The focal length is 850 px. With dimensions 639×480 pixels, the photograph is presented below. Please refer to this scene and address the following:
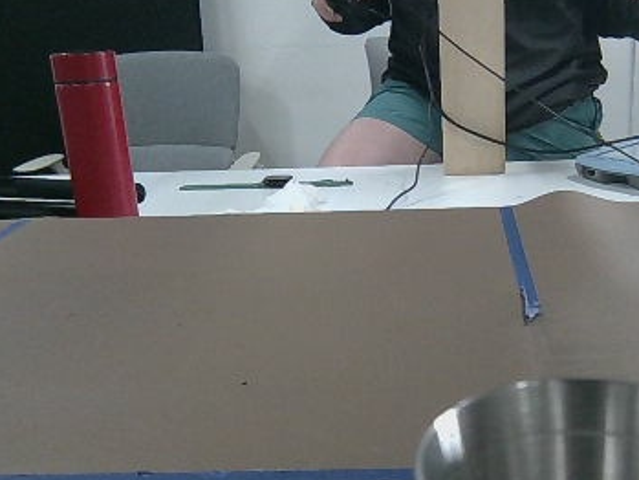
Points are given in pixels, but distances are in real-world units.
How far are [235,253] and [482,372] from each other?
26.4 centimetres

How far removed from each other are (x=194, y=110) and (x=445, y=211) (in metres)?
1.741

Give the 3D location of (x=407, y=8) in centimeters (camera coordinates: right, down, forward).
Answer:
(16.3, -42.7, 159.0)

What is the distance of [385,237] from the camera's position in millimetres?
633

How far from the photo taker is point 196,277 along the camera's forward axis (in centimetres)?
57.7

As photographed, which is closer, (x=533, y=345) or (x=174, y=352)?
(x=533, y=345)

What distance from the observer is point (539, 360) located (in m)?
0.410

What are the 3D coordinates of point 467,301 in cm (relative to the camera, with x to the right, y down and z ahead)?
(8.7, 3.6, 49.5)

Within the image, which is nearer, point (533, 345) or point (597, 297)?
point (533, 345)

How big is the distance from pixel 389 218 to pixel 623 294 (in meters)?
0.239

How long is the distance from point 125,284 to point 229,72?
179.6 centimetres

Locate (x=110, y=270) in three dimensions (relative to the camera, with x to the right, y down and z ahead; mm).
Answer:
(-142, 21, 605)

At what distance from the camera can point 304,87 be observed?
100.03 inches

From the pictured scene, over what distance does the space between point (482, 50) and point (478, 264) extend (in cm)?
75.4

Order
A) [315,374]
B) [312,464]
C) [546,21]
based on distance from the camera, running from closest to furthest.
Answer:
[312,464] < [315,374] < [546,21]

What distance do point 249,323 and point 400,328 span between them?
8.7 cm

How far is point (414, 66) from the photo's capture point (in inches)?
63.58

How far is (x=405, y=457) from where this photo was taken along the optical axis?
13.17 inches

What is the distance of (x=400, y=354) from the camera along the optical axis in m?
0.430

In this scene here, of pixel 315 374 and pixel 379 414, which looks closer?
pixel 379 414

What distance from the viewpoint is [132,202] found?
0.977 metres

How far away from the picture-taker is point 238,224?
2.285 feet

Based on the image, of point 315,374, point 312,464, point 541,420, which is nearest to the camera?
point 541,420
